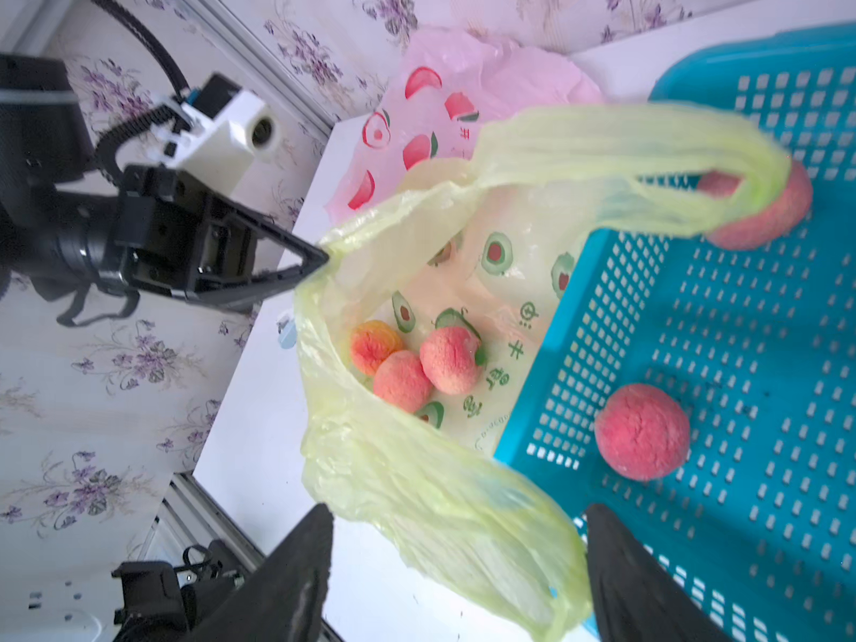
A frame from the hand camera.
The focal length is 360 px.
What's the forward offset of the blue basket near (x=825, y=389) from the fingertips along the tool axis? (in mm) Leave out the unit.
138
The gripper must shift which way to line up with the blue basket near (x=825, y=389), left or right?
right
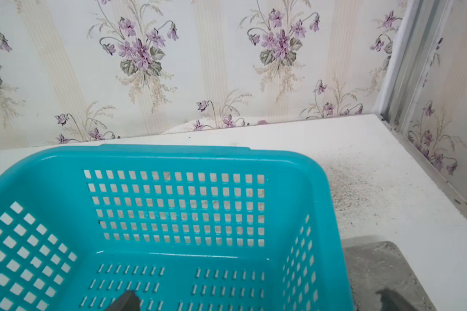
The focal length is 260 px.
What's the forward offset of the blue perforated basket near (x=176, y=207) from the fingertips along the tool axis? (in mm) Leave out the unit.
141
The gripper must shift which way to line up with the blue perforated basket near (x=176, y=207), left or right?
left
